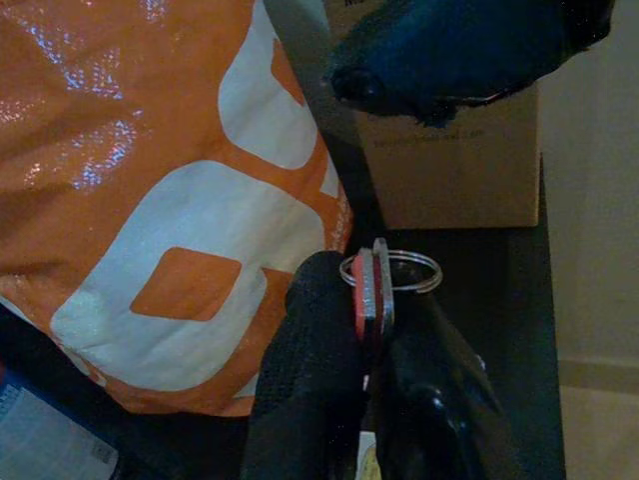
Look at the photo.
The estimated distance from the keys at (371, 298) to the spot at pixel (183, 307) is 0.25 m.
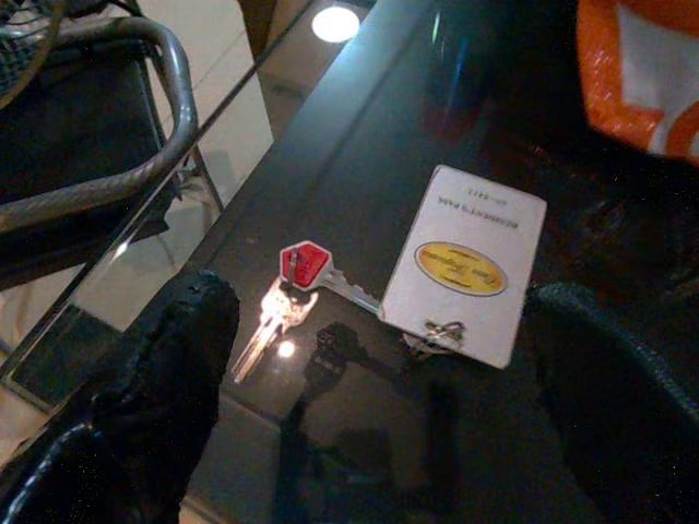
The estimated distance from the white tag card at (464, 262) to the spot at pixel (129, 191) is 0.31 m.
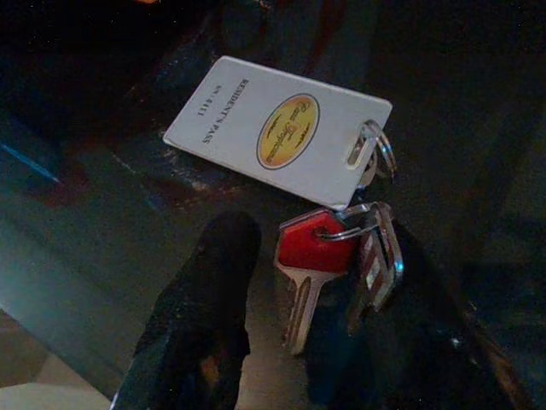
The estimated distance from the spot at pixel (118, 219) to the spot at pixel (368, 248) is 0.11 m.
